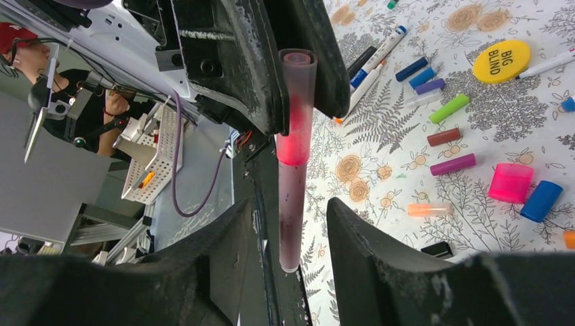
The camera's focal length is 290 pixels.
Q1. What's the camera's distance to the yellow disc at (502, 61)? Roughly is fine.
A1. 12 inches

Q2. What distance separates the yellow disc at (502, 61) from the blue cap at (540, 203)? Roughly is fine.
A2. 6 inches

